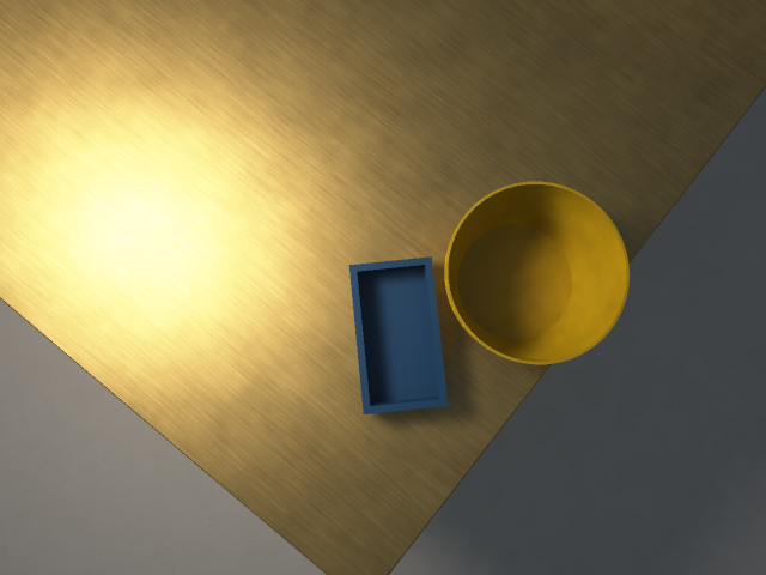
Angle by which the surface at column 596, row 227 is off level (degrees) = 82
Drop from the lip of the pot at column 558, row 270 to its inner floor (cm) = 10
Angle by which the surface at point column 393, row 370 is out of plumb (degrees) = 90
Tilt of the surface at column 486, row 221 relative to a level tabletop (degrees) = 72
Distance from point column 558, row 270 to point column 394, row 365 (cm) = 22
